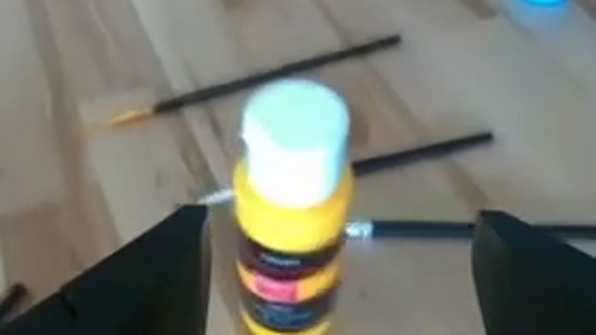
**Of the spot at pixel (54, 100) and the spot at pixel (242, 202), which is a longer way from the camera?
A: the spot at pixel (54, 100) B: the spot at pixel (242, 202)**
A

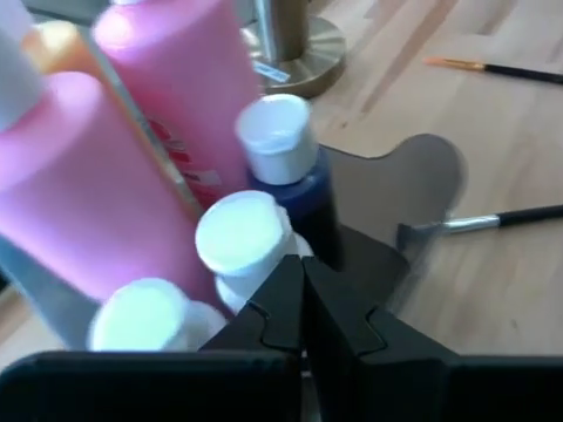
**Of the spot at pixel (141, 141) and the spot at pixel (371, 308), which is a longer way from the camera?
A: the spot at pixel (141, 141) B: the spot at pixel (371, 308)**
A

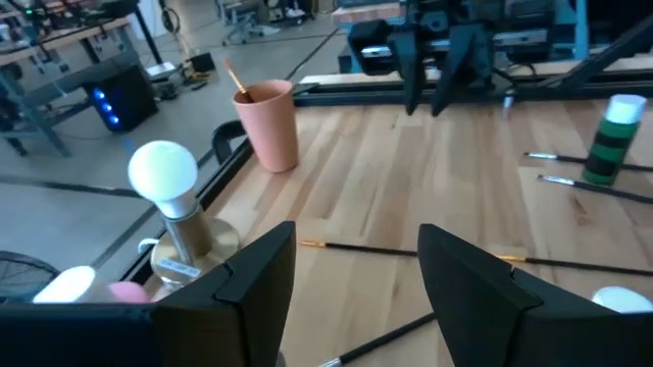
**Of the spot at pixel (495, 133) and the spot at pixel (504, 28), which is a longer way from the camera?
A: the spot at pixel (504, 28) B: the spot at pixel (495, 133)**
B

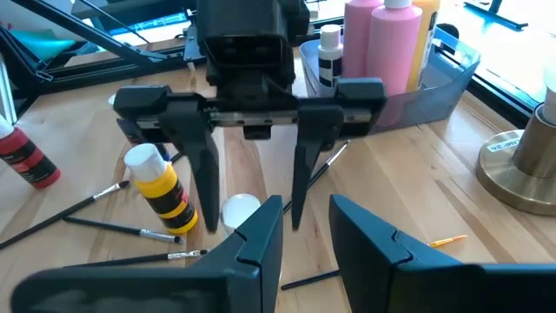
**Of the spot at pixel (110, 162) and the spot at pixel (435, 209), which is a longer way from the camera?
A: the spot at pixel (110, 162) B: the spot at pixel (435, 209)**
A

